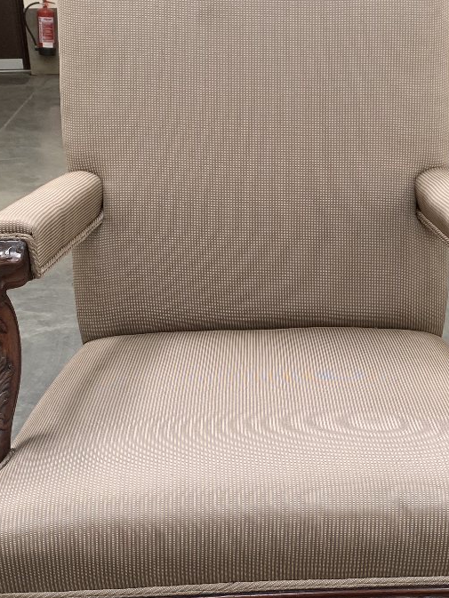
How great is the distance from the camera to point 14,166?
16.4 ft

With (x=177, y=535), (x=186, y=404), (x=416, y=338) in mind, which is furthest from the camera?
(x=416, y=338)

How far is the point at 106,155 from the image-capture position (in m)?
1.45

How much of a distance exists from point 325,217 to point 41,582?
0.76m

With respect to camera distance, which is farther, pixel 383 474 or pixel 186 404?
pixel 186 404

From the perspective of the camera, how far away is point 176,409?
1.11 metres

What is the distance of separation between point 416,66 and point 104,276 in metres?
0.61

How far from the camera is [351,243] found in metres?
1.44

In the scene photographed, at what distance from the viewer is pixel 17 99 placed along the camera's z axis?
7.56 metres

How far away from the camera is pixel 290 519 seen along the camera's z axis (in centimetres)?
91

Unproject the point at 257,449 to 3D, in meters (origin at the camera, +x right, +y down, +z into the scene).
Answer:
(0.04, 0.17, 0.99)

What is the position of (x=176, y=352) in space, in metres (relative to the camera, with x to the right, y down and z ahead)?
(-0.07, 0.08, 1.32)

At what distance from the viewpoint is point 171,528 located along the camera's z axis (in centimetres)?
92

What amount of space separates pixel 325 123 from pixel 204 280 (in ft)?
1.06

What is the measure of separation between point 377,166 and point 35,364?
1.36 meters

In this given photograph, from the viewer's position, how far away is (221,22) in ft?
4.71

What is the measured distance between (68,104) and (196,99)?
0.21m

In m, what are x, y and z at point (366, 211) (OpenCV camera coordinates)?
(0.23, -0.14, 1.43)

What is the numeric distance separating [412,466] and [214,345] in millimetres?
466

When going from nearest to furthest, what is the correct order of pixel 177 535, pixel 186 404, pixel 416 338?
pixel 177 535
pixel 186 404
pixel 416 338

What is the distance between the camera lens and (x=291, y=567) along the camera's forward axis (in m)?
0.93

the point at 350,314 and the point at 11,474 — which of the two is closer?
the point at 11,474

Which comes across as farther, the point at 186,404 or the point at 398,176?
the point at 398,176
